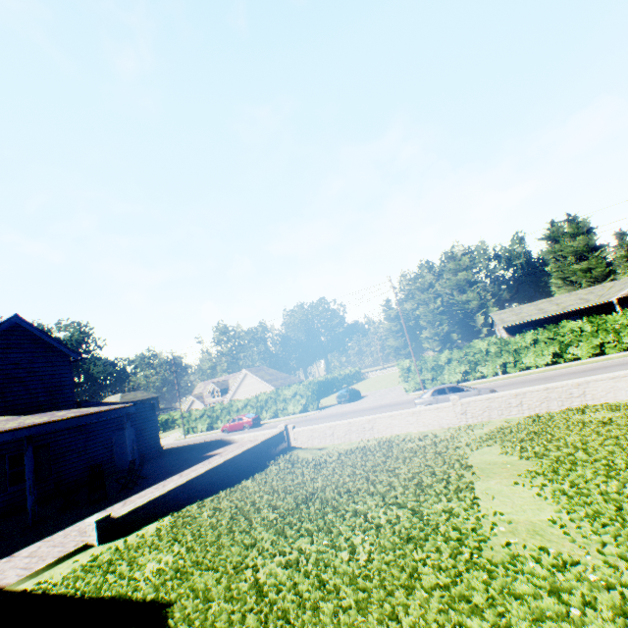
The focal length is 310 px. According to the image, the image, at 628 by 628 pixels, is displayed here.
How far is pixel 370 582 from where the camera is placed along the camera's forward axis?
14.2ft

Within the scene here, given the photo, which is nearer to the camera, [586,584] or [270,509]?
[586,584]

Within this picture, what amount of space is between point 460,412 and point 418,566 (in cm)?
1319

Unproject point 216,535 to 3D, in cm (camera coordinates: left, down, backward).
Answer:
(222, 503, -714)

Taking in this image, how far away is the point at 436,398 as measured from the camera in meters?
19.5

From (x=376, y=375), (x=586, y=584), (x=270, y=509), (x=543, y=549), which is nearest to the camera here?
(x=586, y=584)

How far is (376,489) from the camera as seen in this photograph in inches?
299

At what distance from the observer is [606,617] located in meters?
2.97

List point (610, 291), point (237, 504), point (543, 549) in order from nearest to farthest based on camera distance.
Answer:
point (543, 549), point (237, 504), point (610, 291)

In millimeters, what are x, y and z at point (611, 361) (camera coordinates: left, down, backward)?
(-22185, 3545, -23391)

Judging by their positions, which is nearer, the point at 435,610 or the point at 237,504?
the point at 435,610

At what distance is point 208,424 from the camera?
142 feet

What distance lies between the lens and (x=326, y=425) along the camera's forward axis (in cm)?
1906

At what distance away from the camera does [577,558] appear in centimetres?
384

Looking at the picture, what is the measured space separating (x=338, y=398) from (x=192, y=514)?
29280 mm

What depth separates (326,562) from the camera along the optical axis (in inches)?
194

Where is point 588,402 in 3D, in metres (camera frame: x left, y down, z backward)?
(-12.28, 3.97, -14.05)

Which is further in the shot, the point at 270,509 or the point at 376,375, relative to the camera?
the point at 376,375

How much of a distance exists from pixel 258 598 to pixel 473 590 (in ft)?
9.53

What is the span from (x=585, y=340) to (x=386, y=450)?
2450 cm

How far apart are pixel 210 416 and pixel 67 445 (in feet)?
91.5

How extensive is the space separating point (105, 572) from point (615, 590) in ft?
27.9

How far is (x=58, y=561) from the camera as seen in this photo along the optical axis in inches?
305
